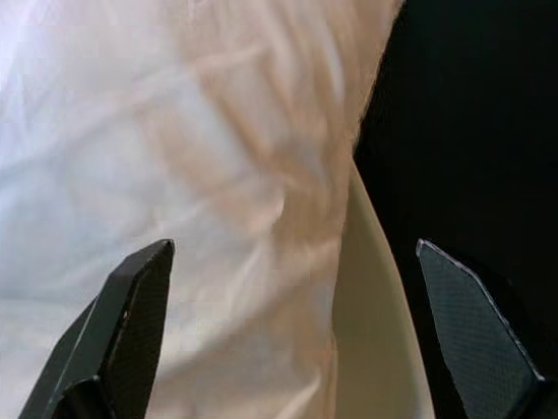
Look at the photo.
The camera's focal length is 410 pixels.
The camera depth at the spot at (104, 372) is 7 cm.
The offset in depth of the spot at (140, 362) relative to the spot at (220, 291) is -9 cm.
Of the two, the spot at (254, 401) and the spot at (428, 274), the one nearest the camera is the spot at (428, 274).
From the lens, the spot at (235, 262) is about 18 cm away.
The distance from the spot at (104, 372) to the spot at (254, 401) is 13 cm.
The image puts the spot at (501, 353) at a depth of 8 cm.
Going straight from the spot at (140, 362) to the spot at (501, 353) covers 7 cm.
